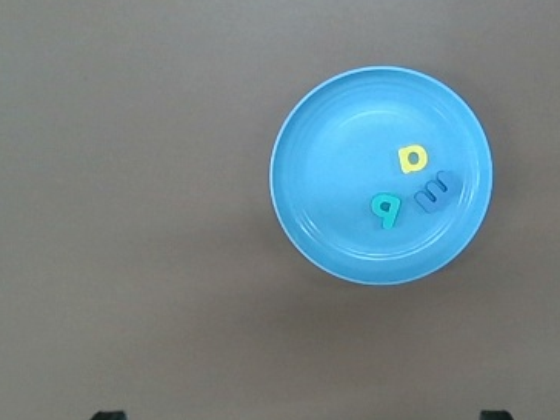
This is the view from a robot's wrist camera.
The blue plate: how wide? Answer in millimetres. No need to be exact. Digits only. 196
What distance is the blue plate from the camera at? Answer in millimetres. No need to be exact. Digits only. 541
